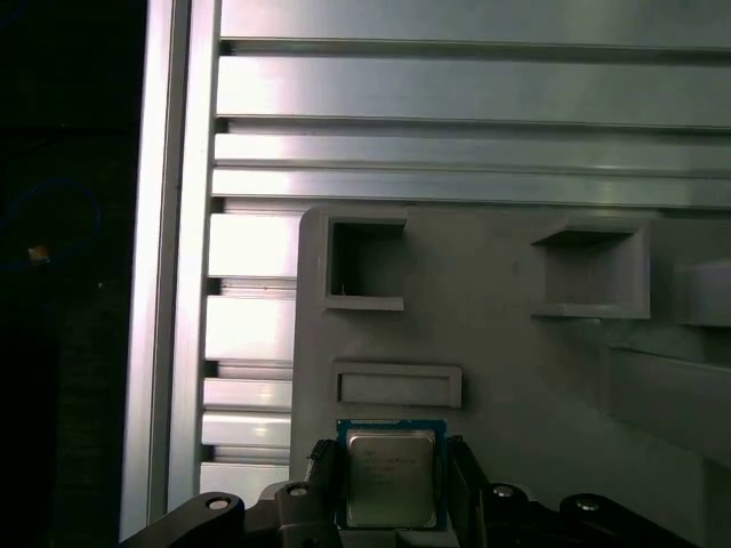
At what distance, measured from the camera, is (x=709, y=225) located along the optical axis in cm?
21.3

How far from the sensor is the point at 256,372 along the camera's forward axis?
0.22 metres

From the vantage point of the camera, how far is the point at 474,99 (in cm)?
22.3

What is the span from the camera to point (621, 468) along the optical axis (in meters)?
0.21

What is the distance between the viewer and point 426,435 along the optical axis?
14.7cm

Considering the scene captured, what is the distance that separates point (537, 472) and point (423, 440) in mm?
92

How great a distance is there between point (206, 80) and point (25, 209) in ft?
3.78

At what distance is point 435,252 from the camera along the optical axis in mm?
213

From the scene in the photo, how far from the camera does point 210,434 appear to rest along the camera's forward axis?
21.6 centimetres

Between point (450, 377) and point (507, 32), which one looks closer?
point (450, 377)

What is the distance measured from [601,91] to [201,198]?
20.5cm

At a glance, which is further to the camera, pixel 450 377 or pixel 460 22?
pixel 460 22

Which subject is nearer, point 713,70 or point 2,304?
point 713,70

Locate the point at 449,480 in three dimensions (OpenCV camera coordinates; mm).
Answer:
(26, 61, 138)

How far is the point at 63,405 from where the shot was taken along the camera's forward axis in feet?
3.48

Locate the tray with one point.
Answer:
[514, 376]

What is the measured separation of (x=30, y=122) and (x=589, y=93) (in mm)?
1324

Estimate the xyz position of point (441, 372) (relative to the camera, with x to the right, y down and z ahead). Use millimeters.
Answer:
(33, 41, 198)
